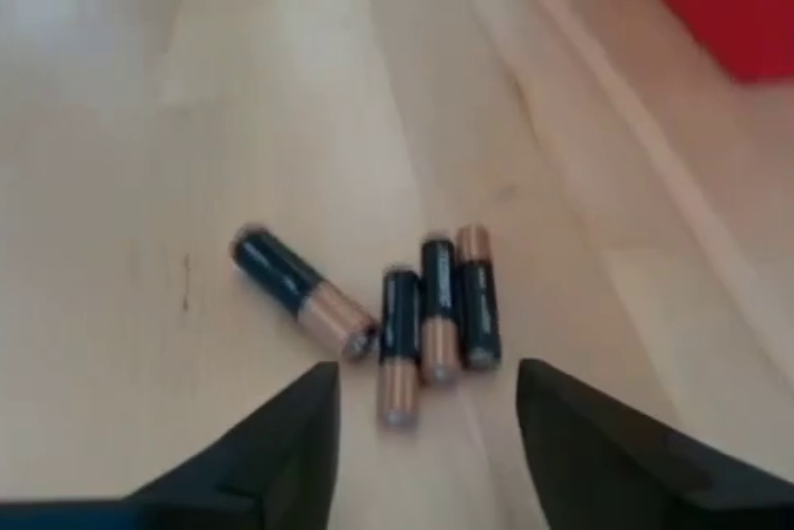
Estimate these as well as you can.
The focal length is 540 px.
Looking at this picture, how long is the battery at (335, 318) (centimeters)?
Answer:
4.9 cm.
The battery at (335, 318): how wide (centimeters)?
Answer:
1.3 cm.
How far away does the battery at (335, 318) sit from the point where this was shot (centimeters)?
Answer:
13.8 cm.
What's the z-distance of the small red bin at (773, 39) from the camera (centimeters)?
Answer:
19.6 cm.
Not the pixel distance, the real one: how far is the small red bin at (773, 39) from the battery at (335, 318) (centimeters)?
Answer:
19.4 cm.
